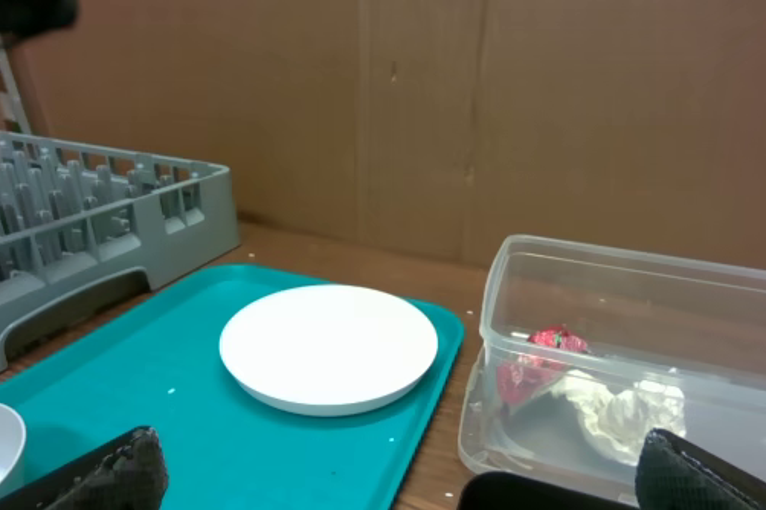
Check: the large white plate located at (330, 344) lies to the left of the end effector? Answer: yes
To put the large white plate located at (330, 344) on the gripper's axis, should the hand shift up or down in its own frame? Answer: It's down in the gripper's frame.
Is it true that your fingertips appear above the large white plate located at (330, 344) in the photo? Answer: No.
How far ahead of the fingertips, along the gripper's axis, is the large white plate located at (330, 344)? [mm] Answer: Estimated 307 millimeters.
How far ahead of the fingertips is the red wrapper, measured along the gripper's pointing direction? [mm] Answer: Around 178 millimeters to go.
